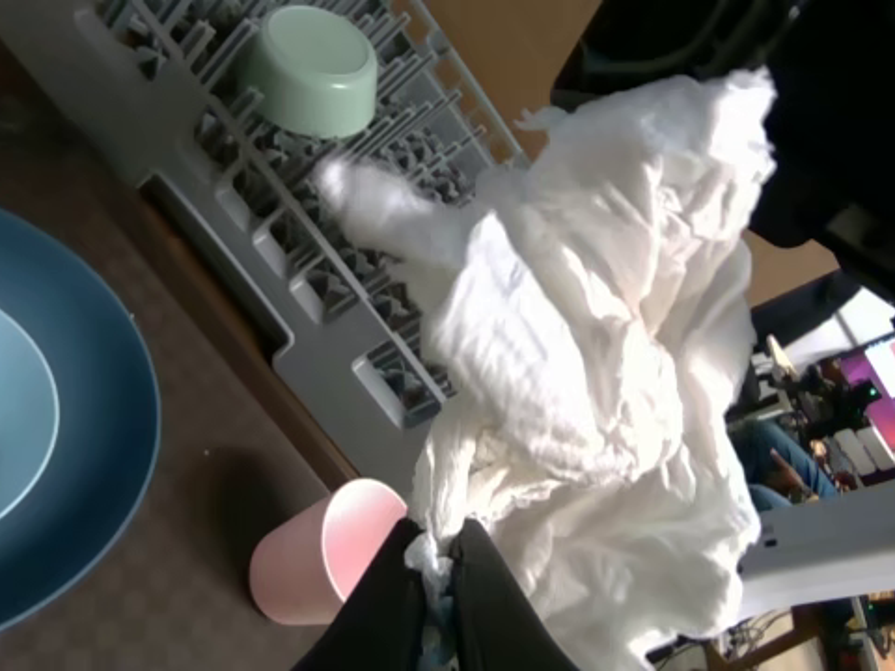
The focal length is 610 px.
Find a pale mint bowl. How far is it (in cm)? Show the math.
Location: (308, 64)
Edge pixels: (254, 39), (373, 107)
Size in the image = sqrt((373 - 254)^2 + (107 - 39)^2) = 137 px
Real size: about 10.8 cm
Distance = focal length * real size / size in the image = 610 * 10.8 / 137 = 48.1 cm
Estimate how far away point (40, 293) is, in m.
0.310
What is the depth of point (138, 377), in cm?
31.8
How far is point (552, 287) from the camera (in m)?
0.117
